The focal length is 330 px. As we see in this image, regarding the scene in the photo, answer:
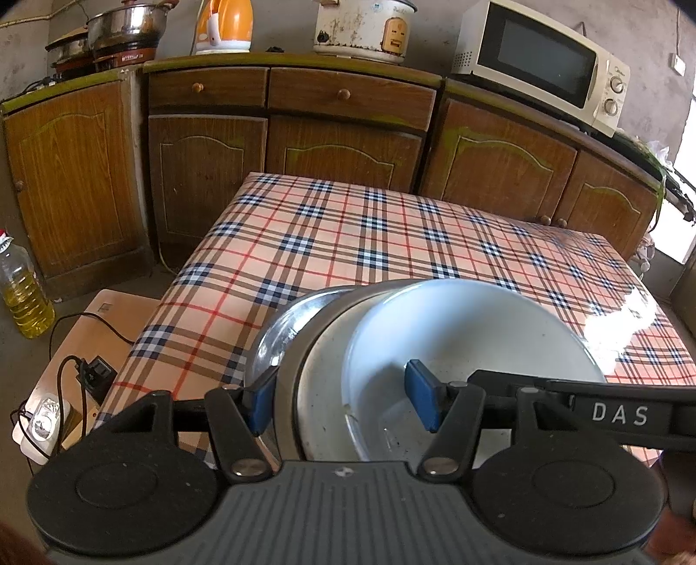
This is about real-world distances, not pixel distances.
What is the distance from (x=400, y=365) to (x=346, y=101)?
2.145ft

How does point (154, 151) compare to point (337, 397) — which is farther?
point (154, 151)

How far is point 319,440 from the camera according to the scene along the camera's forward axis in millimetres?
99

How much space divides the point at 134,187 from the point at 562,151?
1.173 m

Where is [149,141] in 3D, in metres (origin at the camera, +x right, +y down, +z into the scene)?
(-0.554, -0.438, 0.714)

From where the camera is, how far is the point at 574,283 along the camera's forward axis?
476mm

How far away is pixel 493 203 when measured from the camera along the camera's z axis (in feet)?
2.424

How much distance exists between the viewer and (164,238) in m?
0.922

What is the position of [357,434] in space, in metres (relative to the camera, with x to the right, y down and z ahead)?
(0.004, 0.045, 0.099)

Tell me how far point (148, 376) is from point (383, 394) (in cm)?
19.6

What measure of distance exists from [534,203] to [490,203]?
0.128 metres

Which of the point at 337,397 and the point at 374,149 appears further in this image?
the point at 374,149

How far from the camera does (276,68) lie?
0.579 m

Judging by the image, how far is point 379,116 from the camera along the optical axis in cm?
63.4

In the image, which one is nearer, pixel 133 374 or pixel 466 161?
pixel 133 374

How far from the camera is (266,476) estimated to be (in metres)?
0.059

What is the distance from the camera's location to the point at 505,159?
66.5cm

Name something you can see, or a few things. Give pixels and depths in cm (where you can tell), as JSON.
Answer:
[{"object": "power strip", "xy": [43, 421]}, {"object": "table", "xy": [391, 244], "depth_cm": 45.5}, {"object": "orange kettle", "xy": [223, 26]}, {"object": "oil bottle", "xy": [23, 295]}, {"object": "white bowl", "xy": [470, 339], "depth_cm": 16.5}, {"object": "white plate", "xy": [321, 391], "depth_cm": 11.0}]
